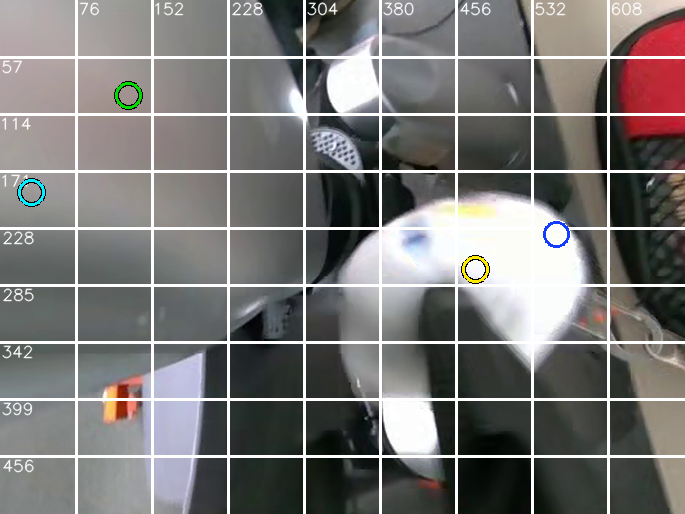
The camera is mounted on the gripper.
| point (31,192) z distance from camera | 0.065 meters |
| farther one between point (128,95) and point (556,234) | point (556,234) |
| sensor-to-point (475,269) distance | 0.097 meters |
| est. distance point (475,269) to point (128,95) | 0.071 meters |
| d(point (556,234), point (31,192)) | 0.100 meters |
